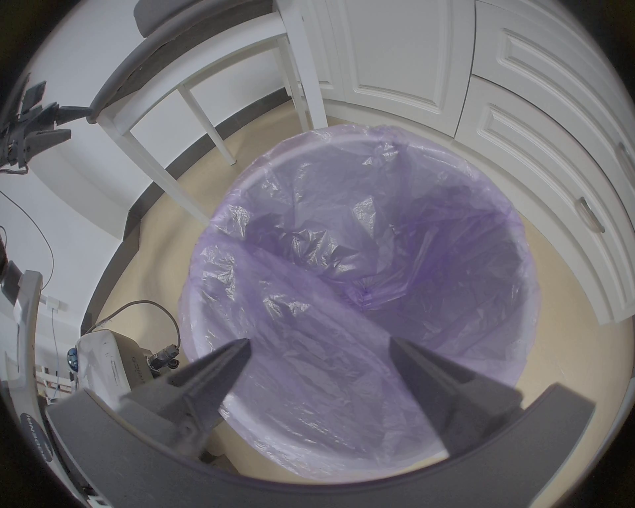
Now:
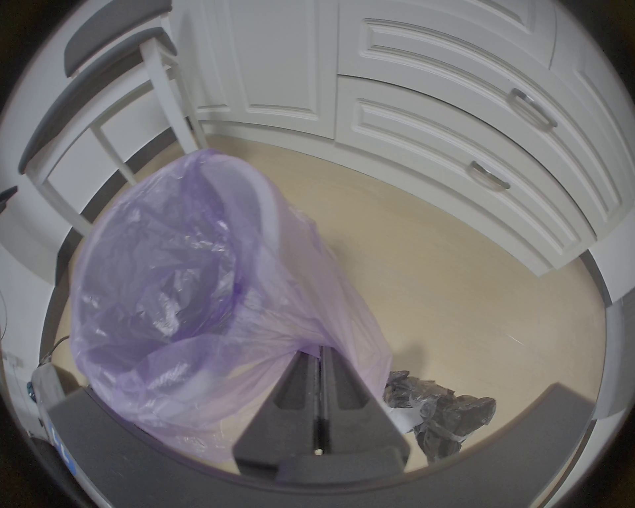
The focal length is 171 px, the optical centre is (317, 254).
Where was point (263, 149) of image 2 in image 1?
hidden
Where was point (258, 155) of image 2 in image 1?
hidden
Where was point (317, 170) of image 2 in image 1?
hidden
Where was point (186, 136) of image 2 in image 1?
[319, 106]
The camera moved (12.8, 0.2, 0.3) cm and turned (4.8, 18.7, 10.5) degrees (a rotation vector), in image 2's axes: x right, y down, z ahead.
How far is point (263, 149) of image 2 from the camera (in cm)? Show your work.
In image 1: hidden, so can't triangulate
Depth by eye ≈ 56.5 cm
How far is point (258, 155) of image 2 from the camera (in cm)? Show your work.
In image 1: hidden, so can't triangulate
Depth by eye ≈ 54.7 cm
